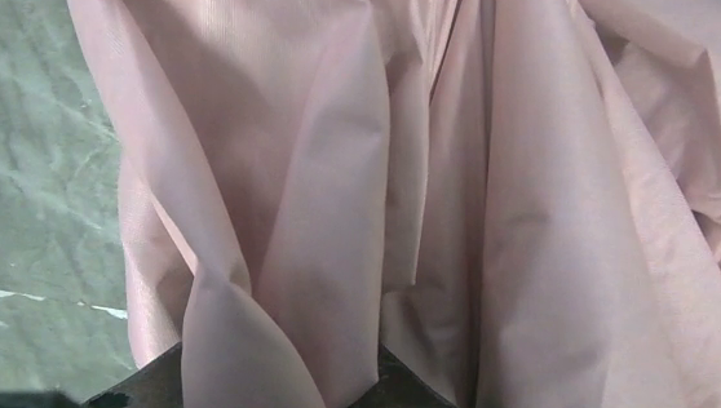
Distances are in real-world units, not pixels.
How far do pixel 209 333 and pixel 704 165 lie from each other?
0.113m

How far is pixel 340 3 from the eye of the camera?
0.361 ft

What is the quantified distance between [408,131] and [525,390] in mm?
59

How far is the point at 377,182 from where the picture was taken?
96 mm

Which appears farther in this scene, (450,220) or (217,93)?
(450,220)

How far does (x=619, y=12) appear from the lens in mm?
125

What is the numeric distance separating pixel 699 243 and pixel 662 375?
31 mm

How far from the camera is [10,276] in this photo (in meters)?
0.168

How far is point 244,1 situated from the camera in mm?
109

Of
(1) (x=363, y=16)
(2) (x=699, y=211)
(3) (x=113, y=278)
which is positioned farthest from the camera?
(3) (x=113, y=278)

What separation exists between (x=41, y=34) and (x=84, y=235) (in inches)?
2.28

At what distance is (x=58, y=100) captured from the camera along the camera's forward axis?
14.6 centimetres

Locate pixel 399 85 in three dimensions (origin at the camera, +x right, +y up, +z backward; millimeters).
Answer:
(8, 25, -122)

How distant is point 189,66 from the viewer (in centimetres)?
11.2

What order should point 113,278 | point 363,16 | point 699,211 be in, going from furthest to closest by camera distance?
point 113,278 > point 699,211 > point 363,16

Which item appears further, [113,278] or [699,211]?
[113,278]

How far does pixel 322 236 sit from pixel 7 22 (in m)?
0.111

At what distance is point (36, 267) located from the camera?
0.167 meters

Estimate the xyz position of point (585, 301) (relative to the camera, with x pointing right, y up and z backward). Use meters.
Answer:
(0.043, -0.019, -0.109)

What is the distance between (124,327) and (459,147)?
0.395 feet

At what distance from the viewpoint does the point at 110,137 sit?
0.150m

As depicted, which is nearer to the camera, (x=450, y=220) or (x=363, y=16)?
(x=363, y=16)

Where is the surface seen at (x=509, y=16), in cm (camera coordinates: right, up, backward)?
(3.1, 4.0, -12.3)
